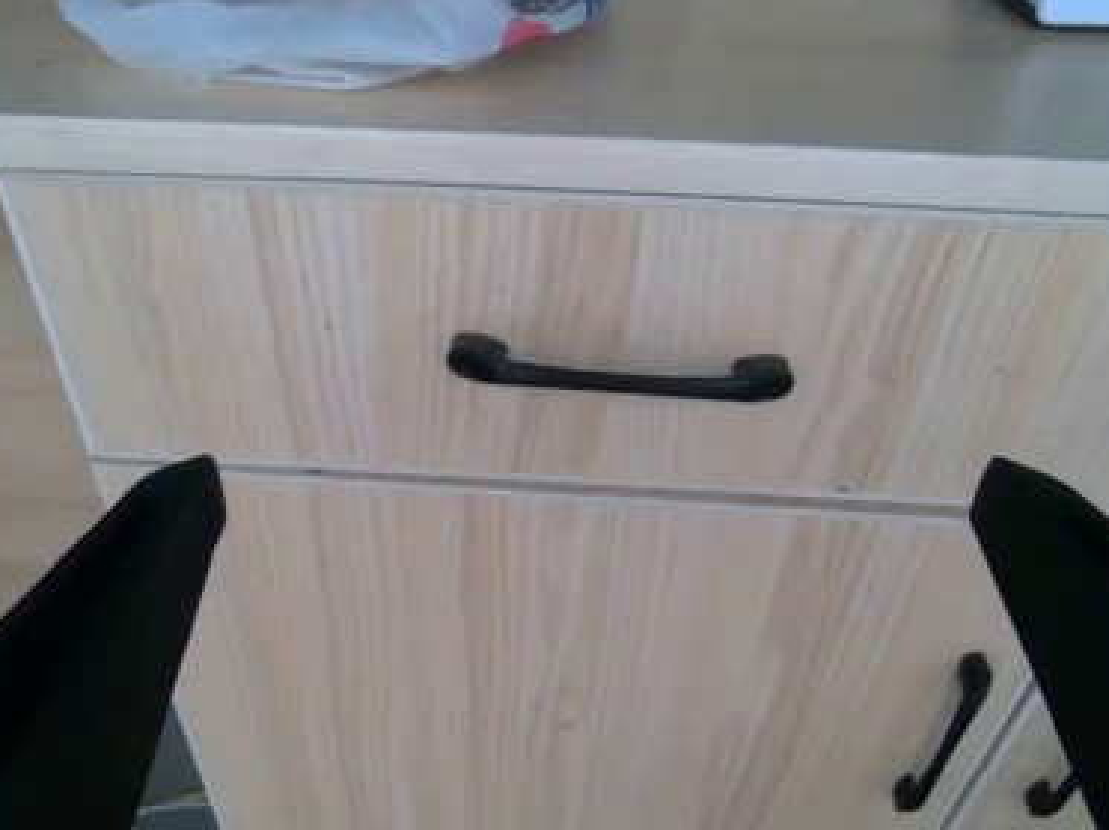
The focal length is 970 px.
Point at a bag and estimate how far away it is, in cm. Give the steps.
Pixel: (328, 31)
Opposite edges: (84, 31), (563, 31)
Apparent size = 563 - 84 = 479 px
Actual size: about 17.0 cm
Depth = focal length * actual size / apparent size = 970 * 17.0 / 479 = 34.4 cm
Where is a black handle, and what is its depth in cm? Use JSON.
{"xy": [480, 355], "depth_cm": 36.0}
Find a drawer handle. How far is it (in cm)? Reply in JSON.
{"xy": [973, 670], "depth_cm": 47.7}
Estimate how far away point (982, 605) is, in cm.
45.8
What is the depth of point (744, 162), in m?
0.314
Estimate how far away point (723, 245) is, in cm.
33.6
